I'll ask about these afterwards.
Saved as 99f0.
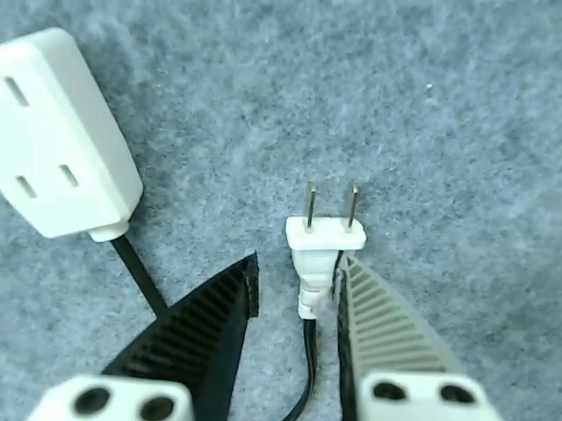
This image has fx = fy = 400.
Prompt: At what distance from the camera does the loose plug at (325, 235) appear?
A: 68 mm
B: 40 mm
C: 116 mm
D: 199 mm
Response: C

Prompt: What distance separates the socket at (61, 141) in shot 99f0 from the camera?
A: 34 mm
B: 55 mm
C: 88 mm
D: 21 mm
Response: C

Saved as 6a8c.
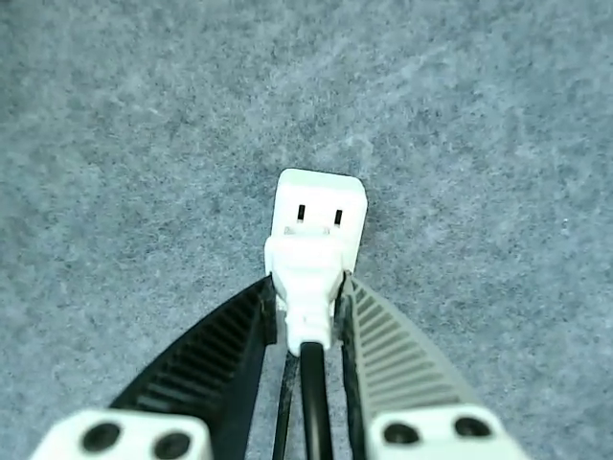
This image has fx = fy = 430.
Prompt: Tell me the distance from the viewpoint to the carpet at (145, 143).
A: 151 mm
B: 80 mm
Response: A

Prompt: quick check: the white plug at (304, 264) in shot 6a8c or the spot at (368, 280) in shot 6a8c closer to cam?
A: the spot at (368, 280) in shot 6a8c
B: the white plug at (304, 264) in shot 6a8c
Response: B

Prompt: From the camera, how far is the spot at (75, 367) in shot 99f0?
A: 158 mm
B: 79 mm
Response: A

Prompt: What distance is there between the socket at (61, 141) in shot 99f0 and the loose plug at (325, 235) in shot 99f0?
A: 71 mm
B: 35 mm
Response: A

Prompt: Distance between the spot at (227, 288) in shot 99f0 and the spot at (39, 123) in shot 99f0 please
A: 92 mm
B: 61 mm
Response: B

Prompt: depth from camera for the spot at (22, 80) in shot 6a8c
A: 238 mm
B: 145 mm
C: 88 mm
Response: B

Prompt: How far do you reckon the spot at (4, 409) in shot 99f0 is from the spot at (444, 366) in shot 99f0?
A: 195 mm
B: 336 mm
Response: A

